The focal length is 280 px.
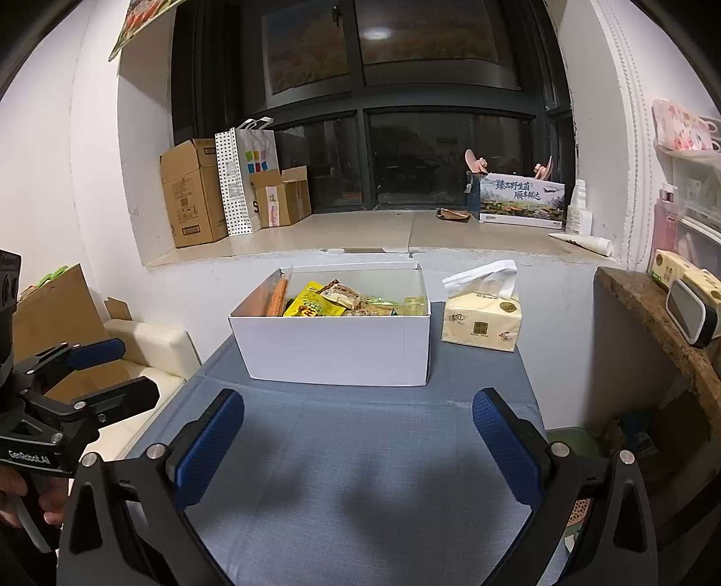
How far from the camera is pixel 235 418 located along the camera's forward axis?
98 mm

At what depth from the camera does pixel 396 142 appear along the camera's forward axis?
919 mm

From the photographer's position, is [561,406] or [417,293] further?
[561,406]

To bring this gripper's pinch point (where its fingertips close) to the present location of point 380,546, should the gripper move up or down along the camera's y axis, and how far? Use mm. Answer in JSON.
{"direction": "down", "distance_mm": 187}

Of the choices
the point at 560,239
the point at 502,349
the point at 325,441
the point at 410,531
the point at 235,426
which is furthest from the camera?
the point at 560,239

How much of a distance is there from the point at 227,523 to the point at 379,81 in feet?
4.173

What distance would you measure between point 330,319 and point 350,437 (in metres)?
0.151

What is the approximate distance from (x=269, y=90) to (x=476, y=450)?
1.461 metres

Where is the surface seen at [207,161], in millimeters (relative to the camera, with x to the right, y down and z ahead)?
(-512, -522, 758)

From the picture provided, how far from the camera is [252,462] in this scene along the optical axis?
288 mm

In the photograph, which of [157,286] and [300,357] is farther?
[157,286]

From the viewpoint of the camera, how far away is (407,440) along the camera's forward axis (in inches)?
12.07

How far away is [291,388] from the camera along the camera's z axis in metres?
0.407

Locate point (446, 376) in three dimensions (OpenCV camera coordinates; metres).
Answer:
(0.138, 0.098, 0.397)

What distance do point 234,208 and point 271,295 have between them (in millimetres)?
561

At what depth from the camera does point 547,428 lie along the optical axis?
71.1 cm

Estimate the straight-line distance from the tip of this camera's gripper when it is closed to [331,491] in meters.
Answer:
0.203

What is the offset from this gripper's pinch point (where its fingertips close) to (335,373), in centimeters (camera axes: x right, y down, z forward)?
(-3.1, 5.3, 26.4)

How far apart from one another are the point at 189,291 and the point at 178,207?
0.361m

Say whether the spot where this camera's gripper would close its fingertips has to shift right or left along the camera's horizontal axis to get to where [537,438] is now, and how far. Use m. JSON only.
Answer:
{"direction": "right", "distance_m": 0.058}

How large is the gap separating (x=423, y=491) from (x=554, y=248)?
1.950 ft

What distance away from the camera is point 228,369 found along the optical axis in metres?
0.452

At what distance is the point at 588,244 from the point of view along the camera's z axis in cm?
50.4

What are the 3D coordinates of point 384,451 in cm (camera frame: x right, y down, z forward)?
(3.4, 16.5, 29.6)

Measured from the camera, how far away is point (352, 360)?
1.233 feet

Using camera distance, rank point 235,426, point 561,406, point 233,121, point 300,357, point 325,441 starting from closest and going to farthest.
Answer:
point 235,426, point 325,441, point 300,357, point 561,406, point 233,121

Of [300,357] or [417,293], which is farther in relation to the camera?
[417,293]
